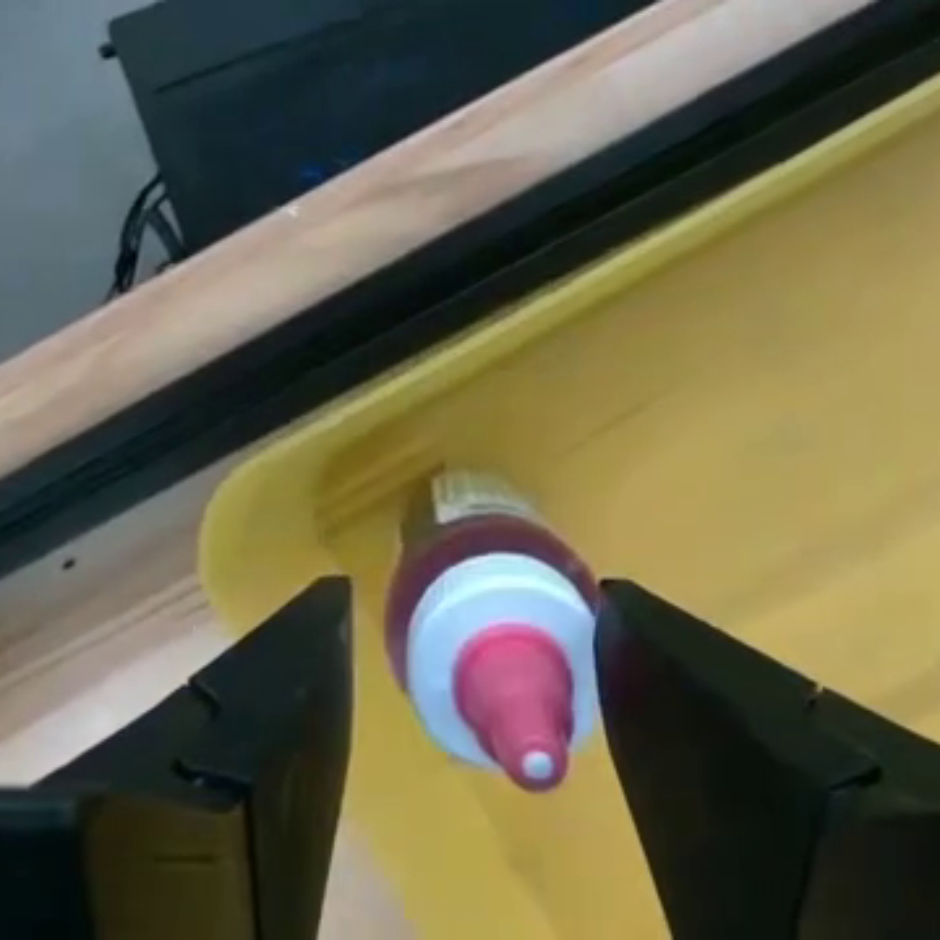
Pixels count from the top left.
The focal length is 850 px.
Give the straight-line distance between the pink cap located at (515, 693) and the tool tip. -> ~1.6 centimetres
